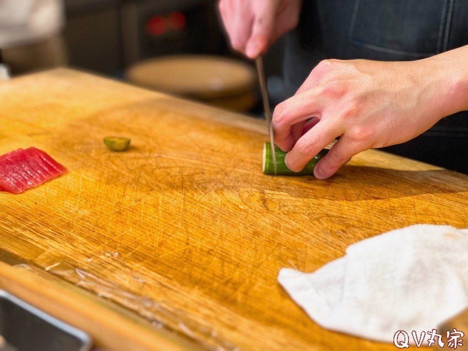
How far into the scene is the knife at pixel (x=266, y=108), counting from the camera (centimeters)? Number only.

80.9

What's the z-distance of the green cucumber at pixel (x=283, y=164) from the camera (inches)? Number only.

31.7

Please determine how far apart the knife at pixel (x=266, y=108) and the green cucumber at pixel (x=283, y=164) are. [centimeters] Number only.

6.0

